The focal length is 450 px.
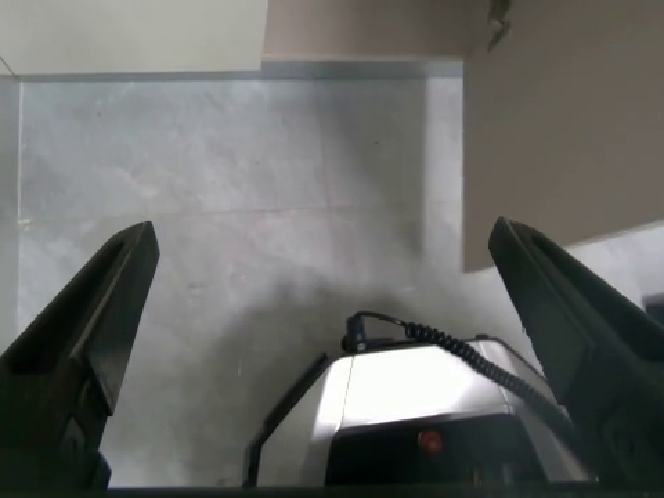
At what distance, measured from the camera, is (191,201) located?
801 millimetres

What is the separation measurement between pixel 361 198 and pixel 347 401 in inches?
17.32

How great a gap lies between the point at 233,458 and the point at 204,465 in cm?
4.9

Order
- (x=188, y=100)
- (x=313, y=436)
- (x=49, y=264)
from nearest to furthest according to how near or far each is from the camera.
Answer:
(x=313, y=436)
(x=49, y=264)
(x=188, y=100)

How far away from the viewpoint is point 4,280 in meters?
0.670

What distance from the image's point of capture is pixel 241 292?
79.9 centimetres

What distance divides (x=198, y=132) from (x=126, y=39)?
0.213 meters

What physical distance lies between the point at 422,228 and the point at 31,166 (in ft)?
2.361

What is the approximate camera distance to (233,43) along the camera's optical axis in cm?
69.5

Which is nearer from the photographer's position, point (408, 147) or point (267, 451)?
point (267, 451)

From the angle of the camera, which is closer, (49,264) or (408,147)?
(49,264)

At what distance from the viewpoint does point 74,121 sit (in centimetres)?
76.7

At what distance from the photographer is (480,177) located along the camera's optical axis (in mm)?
755

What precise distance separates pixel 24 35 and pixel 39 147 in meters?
0.212

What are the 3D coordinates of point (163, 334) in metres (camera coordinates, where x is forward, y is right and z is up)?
(0.757, -0.291, -0.146)

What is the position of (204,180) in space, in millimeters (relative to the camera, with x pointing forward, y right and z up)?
(813, -236, 127)

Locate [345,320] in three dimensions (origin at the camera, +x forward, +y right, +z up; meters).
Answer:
(0.834, 0.021, -0.129)

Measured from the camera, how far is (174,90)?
827mm

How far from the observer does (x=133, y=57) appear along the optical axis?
67.8 centimetres

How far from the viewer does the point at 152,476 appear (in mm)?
716

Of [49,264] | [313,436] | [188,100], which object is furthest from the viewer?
[188,100]

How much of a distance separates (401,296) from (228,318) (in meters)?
0.325

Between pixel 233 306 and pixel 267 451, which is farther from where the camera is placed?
pixel 233 306
